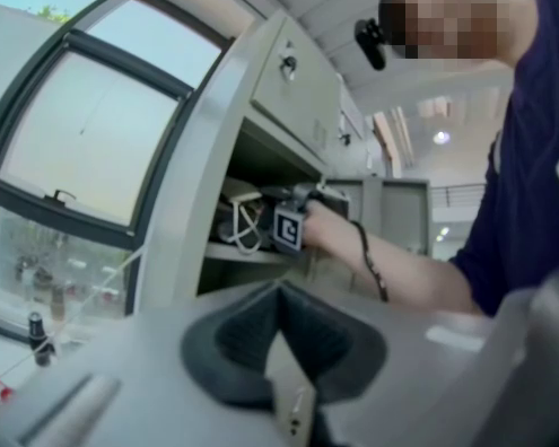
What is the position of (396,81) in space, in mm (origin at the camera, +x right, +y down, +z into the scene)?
(1128, -1279, 1074)

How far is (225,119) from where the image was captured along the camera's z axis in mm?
212

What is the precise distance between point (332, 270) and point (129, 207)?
33.74 inches

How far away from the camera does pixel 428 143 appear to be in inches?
167.31

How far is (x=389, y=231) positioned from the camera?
1.092ft

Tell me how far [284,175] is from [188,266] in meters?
0.337

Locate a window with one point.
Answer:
(83, 136)

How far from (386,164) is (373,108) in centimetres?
397.2

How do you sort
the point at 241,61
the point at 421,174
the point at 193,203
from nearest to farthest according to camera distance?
the point at 193,203
the point at 241,61
the point at 421,174

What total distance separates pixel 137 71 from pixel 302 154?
98.9 centimetres

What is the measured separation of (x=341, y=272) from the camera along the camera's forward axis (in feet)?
1.165

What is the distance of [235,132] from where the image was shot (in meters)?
0.225

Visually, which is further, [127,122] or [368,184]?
[127,122]

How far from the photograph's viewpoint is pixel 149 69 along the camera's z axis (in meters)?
0.528

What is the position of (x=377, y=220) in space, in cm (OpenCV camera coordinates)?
(20.8, -0.2, 33.5)

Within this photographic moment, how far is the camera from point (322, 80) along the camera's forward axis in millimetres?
401

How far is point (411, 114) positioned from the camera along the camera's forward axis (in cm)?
335.8
